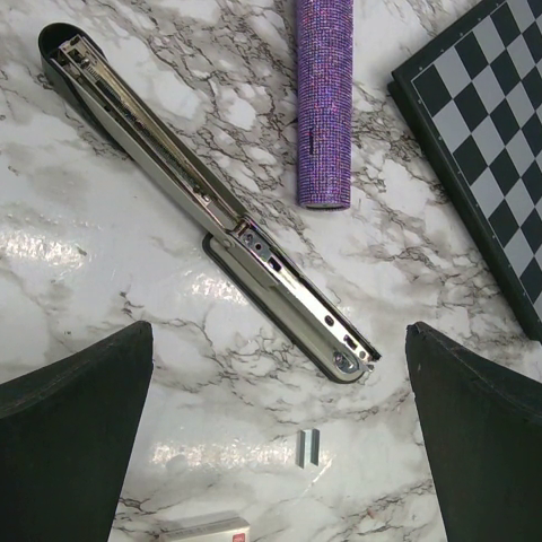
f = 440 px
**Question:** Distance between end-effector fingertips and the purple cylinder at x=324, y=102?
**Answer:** 20.6 cm

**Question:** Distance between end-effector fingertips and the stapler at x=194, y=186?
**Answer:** 14.5 cm

